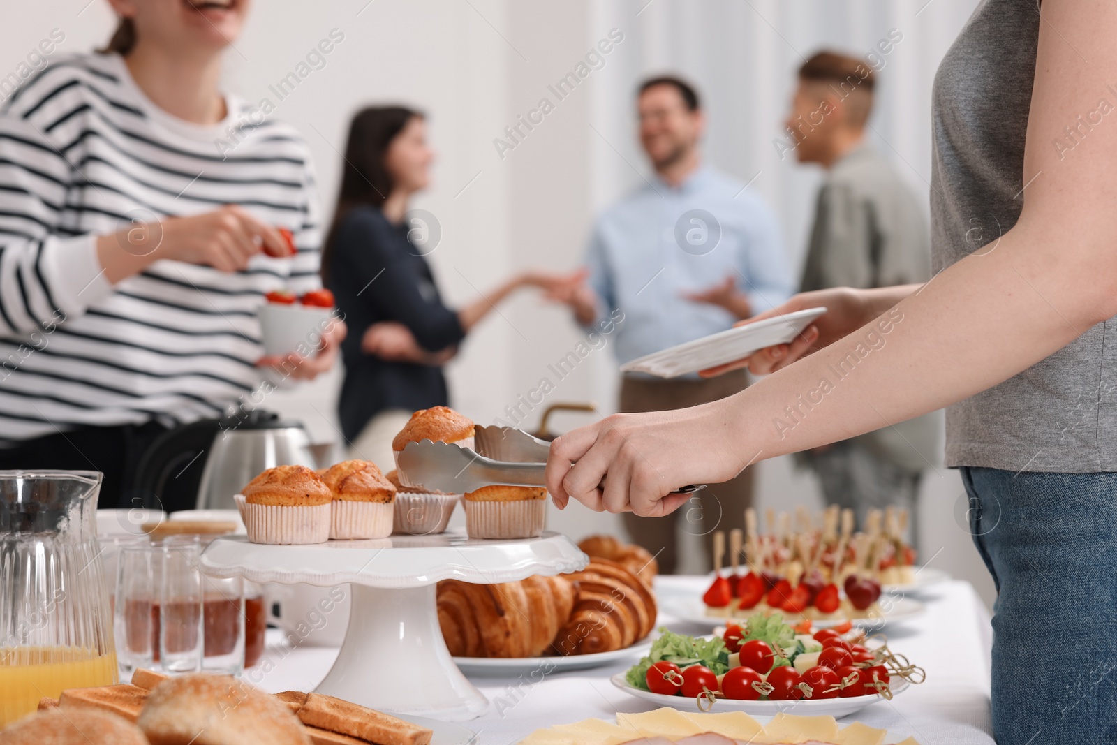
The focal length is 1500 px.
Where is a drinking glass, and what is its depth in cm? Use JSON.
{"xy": [137, 607], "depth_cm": 120.6}
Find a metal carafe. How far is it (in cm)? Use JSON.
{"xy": [218, 458], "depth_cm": 149.3}
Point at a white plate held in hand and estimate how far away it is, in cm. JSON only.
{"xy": [724, 345], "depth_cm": 118.0}
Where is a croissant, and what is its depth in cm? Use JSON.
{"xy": [502, 616], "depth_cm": 123.4}
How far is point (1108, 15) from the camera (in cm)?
94.3
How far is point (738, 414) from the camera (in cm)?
99.1
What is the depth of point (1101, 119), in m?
0.94
